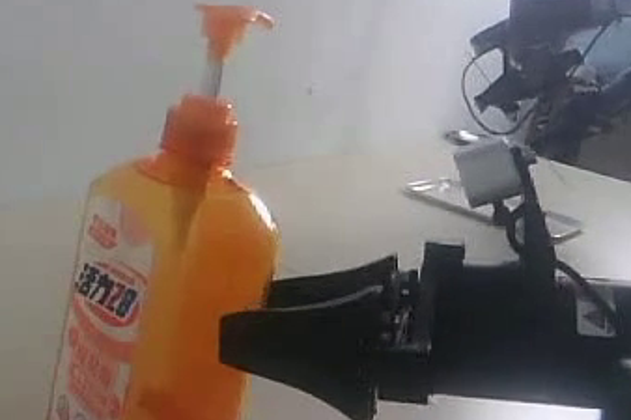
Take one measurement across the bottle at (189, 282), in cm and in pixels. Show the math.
Actual size ≈ 8.0 cm
Edges: (77, 260), (261, 297)
Size in pixels = √((261 - 77)² + (297 - 260)²) = 188 px
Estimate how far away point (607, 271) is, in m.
1.174
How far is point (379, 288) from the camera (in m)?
0.396
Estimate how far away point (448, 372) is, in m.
0.387
